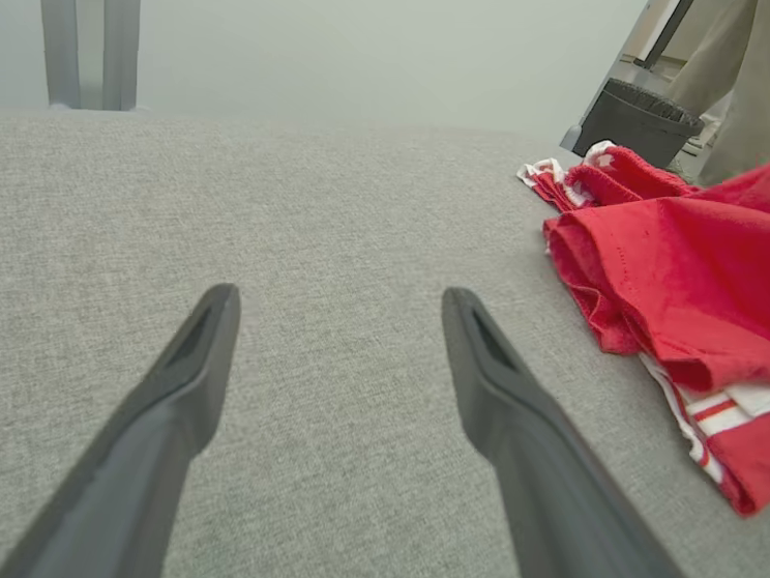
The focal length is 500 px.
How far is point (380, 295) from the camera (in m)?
0.234
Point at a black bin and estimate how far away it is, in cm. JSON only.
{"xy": [635, 118], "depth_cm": 107.8}
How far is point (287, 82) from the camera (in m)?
0.694
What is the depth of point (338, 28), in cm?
68.0
